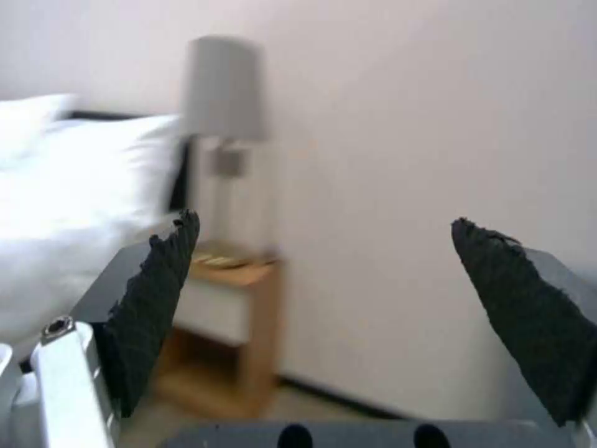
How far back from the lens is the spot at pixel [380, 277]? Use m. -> 1.19 m
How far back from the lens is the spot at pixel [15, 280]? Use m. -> 0.70 m
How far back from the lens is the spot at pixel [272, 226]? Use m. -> 1.32 m
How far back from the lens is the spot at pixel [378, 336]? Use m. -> 1.21 m
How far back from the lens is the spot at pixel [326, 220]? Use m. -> 1.25 m
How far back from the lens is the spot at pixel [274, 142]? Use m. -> 1.30 m
